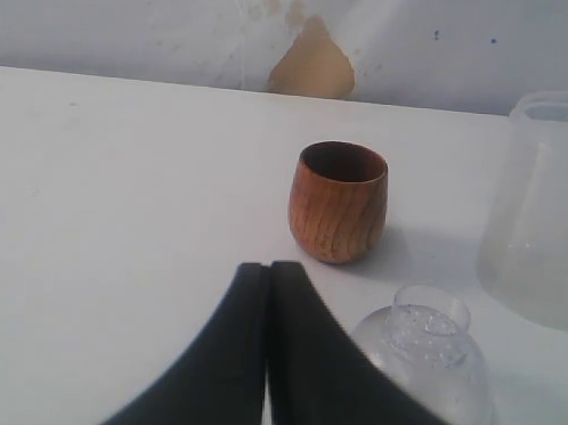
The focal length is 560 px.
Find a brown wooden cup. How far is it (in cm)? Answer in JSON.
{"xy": [339, 201], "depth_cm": 39.0}
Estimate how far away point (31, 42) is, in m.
0.775
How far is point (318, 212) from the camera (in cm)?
40.0
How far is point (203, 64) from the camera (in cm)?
77.0
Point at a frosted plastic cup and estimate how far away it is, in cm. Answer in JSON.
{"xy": [561, 209], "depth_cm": 35.2}
